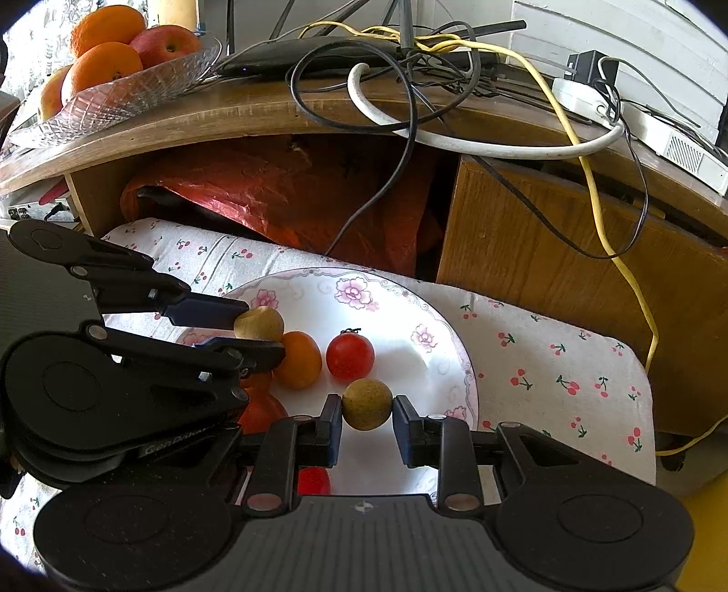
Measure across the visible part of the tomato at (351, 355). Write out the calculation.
Actual size ≈ 2.8 cm
Endpoints: (327, 365), (372, 347)
Size in pixels = √((372 - 327)² + (365 - 347)²) = 48 px
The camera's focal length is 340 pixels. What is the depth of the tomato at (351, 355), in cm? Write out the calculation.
Depth = focal length · actual size / size in pixels = 340 · 2.8 / 48 = 19.8 cm
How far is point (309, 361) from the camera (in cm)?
18.8
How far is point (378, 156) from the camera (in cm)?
35.6
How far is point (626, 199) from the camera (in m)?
0.165
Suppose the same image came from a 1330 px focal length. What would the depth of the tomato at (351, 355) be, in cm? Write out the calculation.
Depth = focal length · actual size / size in pixels = 1330 · 2.8 / 48 = 77.6 cm
